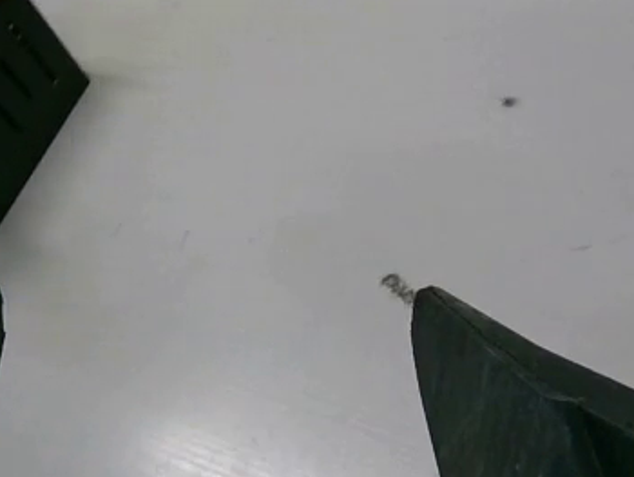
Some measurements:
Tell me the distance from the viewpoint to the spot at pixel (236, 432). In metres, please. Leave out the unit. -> 0.462
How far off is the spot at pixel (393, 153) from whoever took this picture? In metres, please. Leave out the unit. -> 0.542
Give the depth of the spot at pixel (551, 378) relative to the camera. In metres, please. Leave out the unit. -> 0.099
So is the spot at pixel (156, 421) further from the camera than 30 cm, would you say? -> Yes.
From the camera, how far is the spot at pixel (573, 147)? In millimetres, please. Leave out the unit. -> 507
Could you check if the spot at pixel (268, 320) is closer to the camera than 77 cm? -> Yes.
